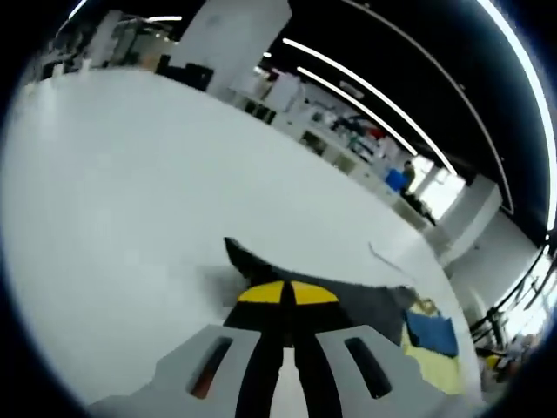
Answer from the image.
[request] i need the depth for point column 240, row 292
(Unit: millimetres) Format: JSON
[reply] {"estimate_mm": 164}
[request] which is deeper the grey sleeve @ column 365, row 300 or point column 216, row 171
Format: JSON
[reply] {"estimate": "point column 216, row 171"}
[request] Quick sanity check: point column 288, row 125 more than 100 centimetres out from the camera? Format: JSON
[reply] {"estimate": true}
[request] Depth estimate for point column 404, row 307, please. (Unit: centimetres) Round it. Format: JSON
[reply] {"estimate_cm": 27}
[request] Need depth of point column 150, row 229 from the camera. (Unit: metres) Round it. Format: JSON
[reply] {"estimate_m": 0.15}
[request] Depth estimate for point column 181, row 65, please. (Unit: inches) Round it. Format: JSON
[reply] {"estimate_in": 59}
